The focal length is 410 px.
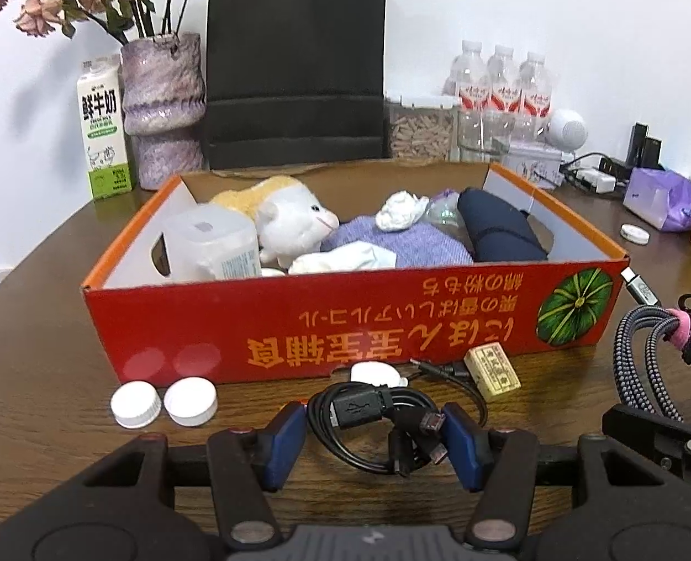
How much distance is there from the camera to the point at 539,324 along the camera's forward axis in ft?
0.763

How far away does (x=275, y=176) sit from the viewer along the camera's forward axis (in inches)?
15.28

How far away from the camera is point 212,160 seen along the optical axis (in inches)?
22.49

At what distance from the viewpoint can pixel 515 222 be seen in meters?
0.298

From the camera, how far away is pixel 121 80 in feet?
1.704

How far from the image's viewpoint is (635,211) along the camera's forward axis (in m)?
0.517

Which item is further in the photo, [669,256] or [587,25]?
[587,25]

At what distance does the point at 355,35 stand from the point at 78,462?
1.851 feet

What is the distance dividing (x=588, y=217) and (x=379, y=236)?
34.6 cm

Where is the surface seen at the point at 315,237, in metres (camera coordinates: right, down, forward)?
(-0.023, -0.032, 0.311)

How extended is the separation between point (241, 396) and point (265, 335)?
4.2 centimetres

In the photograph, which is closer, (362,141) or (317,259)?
(317,259)

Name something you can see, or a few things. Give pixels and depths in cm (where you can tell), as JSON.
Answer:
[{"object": "plush toy", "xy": [295, 217], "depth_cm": 30.6}, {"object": "bundled black USB cable", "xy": [356, 407]}, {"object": "small yellowish box", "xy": [493, 374], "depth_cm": 21.2}, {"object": "red cardboard box", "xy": [323, 322], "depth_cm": 21.0}]

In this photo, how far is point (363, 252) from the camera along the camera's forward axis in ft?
0.962

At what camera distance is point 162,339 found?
8.04 inches

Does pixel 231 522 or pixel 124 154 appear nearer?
pixel 231 522

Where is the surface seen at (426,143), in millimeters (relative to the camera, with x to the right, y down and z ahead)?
(119, -206, 587)

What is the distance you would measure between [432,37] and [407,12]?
0.201 ft
